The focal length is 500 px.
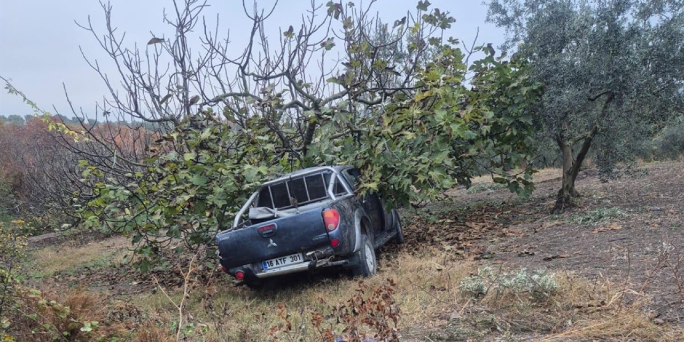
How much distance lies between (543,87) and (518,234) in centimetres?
268

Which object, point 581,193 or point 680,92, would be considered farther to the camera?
point 581,193

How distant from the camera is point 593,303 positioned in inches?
159

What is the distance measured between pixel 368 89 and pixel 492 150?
2.82m

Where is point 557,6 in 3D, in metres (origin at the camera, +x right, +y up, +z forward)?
(3.70, 2.82, 8.66)

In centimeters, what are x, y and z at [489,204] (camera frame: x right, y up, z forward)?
(351, -81, 1196)

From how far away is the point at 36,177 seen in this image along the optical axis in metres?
20.5

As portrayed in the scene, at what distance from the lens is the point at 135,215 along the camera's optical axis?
7.72 metres

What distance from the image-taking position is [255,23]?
9.27m

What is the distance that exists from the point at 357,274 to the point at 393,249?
87.1 inches

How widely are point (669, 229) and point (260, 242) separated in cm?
529

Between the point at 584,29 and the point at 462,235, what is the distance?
3915 millimetres

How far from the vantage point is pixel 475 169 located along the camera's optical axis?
31.5 ft

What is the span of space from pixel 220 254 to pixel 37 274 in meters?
6.27

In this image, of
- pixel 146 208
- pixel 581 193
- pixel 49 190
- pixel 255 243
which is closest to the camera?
pixel 255 243

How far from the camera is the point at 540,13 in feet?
29.3

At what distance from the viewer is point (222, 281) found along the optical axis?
7.90 m

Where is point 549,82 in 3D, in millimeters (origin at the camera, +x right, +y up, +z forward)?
(3484, 1493, 8461)

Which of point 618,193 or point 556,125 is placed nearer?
point 556,125

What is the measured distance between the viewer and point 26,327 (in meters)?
4.14

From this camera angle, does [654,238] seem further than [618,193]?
No

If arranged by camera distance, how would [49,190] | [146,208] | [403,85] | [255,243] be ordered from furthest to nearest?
[49,190], [403,85], [146,208], [255,243]

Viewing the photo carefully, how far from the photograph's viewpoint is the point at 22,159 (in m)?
22.0
